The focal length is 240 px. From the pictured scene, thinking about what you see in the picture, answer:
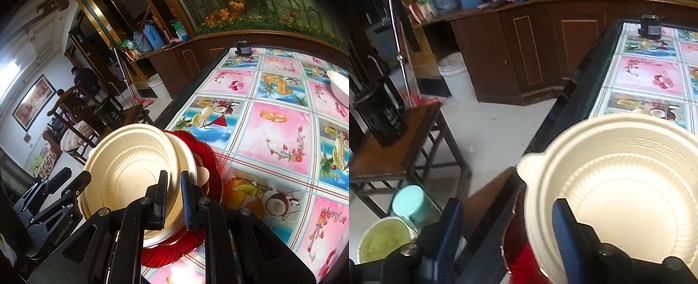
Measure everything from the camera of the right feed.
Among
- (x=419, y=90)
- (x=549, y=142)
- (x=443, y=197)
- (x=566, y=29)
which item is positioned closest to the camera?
(x=549, y=142)

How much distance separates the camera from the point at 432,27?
1.68 m

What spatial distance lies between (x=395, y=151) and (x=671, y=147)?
868 millimetres

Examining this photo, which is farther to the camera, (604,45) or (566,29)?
(566,29)

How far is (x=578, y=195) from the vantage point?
0.507 ft

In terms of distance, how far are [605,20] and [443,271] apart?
140.0cm

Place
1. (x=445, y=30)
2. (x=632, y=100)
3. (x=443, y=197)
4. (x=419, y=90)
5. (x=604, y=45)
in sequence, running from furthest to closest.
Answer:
(x=419, y=90)
(x=445, y=30)
(x=443, y=197)
(x=604, y=45)
(x=632, y=100)

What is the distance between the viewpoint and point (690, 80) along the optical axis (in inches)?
13.45

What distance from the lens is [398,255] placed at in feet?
0.22

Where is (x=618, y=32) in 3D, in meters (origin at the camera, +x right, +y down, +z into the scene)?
(0.252, -0.284, 0.546)

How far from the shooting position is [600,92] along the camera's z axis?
1.182 ft

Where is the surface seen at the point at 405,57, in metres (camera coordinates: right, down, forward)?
(-1.015, -0.736, 1.806)

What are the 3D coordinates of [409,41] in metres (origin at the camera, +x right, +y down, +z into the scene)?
(-0.990, -0.889, 1.788)

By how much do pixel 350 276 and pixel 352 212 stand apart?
1638 millimetres

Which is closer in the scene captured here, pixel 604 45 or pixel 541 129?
pixel 541 129

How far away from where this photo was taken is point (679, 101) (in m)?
0.31

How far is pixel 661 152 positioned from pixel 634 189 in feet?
0.11

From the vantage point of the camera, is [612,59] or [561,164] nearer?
[561,164]

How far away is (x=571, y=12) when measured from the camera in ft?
3.98

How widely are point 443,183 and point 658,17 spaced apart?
1.23 metres

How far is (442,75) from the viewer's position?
179.7 cm

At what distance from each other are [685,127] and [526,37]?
130.1cm

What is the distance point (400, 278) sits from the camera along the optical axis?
5.6cm
